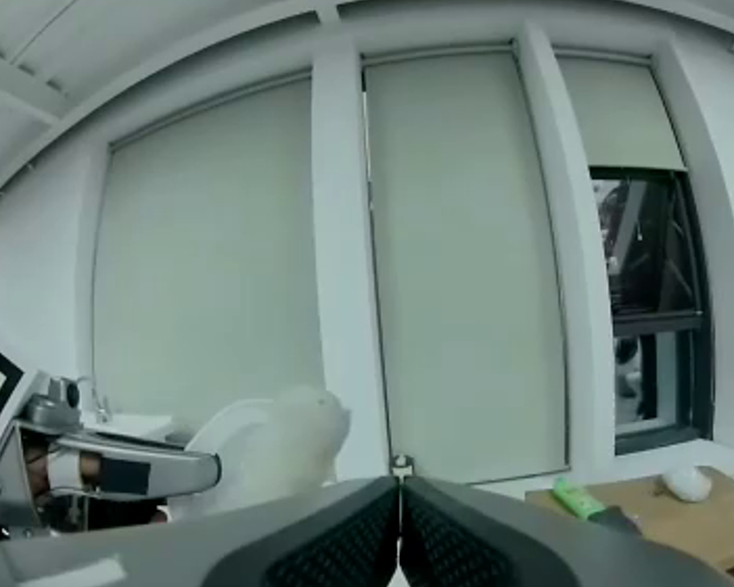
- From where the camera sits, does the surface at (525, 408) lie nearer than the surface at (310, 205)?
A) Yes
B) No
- A) Yes
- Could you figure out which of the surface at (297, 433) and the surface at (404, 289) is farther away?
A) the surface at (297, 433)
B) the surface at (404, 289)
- B) the surface at (404, 289)
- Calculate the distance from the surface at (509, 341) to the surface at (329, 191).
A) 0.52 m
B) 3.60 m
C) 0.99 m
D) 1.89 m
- C) 0.99 m
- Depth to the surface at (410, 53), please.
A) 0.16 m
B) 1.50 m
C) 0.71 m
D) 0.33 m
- B) 1.50 m
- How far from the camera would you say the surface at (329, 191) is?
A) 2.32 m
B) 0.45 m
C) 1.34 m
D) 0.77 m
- C) 1.34 m
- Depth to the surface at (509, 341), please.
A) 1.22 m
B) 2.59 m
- A) 1.22 m
